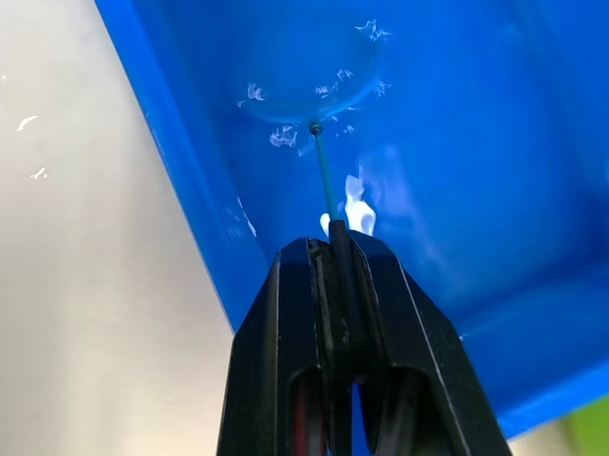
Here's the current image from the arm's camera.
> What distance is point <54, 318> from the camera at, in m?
0.172 m.
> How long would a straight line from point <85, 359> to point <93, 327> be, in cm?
1.4 cm.
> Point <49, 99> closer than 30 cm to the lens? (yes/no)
Yes.
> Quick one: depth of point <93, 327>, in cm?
17.1 cm.
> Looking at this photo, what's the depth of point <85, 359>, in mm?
171 mm.
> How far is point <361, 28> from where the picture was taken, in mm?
161 mm.
